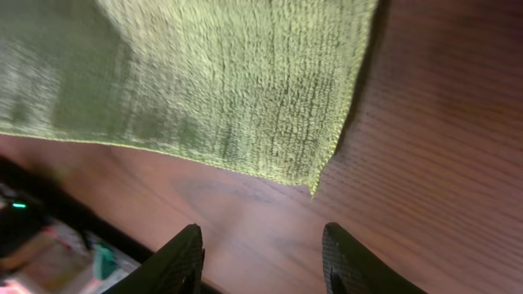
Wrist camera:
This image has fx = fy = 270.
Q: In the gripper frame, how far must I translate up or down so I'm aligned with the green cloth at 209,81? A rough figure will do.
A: 4 centimetres up
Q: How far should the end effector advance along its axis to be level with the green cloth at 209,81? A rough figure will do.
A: about 9 centimetres
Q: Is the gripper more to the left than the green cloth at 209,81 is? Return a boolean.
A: false
